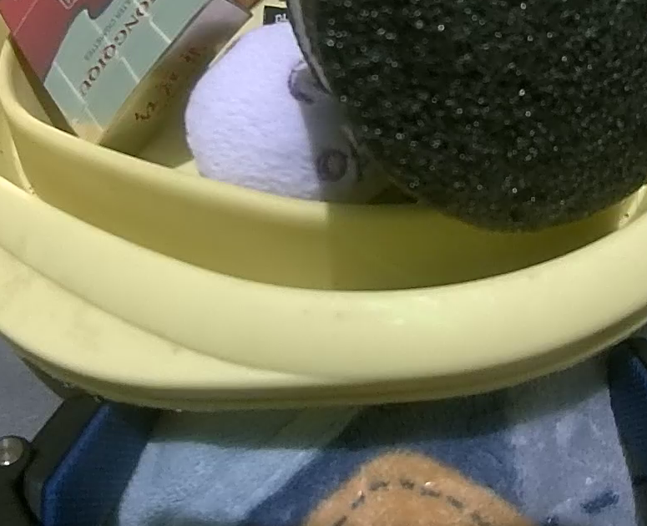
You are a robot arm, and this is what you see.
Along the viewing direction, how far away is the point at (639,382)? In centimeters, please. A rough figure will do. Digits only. 8
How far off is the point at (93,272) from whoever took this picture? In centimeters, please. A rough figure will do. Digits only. 7
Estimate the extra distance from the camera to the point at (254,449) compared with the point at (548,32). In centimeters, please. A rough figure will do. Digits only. 4
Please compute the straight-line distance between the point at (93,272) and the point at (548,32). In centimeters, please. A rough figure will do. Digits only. 7
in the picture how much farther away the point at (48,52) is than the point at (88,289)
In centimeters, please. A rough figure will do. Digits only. 4
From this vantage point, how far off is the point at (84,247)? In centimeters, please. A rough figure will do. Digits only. 7
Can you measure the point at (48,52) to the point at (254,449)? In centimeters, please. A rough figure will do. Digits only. 10
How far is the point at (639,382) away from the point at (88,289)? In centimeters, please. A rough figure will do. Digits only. 9
